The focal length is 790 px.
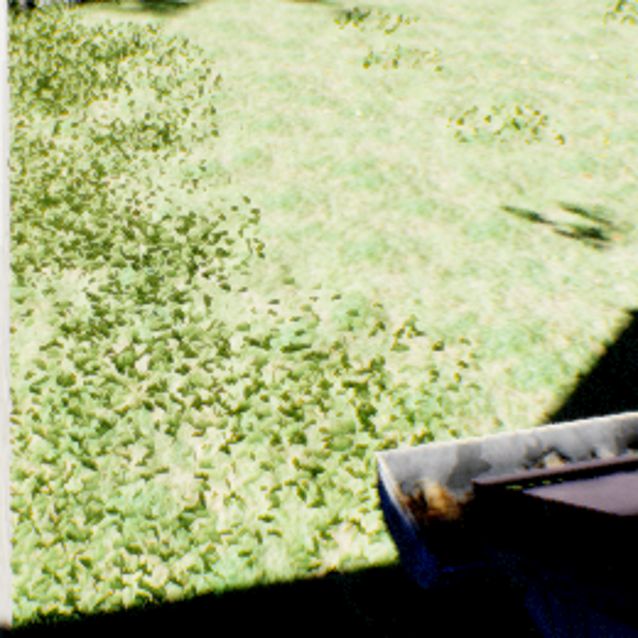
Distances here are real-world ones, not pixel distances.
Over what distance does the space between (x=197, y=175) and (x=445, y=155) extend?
11.2 ft

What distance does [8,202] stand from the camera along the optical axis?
30.7 feet

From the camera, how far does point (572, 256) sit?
915 centimetres

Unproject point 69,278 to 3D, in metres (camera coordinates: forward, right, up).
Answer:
(8.18, -2.71, 0.44)

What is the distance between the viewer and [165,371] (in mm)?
7003

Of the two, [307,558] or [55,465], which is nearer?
[307,558]

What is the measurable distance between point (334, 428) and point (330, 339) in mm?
1301

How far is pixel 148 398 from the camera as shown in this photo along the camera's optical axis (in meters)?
6.69

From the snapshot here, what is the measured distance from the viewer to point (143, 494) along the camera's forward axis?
5.80m

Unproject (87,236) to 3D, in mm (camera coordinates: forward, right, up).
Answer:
(8943, -2756, 979)

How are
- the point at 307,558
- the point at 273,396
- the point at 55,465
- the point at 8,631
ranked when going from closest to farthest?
the point at 8,631 → the point at 307,558 → the point at 55,465 → the point at 273,396

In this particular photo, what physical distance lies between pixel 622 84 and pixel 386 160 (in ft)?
16.8

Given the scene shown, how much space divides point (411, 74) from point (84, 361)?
370 inches

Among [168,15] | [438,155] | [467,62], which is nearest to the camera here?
[438,155]

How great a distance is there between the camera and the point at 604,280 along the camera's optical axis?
8766 millimetres

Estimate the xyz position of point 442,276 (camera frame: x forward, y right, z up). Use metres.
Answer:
(8.67, 1.22, 0.46)

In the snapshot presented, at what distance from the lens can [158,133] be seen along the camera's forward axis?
11.5 m

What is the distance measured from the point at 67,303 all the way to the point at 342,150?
5126 millimetres

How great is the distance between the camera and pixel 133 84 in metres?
13.6

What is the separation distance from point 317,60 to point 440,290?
315 inches

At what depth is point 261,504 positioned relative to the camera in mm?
5848

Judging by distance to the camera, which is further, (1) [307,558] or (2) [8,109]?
(2) [8,109]

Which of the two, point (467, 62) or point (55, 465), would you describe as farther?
point (467, 62)
